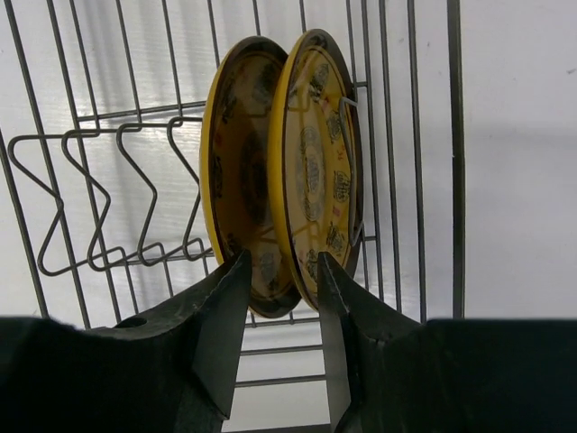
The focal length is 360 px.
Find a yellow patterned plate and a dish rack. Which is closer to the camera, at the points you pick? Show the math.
Yellow patterned plate: pixel (236, 162), depth ≈ 15.4 cm
Dish rack: pixel (126, 113), depth ≈ 26.5 cm
Comparison: 15.4 < 26.5
Closer: yellow patterned plate
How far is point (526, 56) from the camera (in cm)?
25.5
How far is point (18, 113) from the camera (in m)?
0.268
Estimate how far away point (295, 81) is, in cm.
15.9
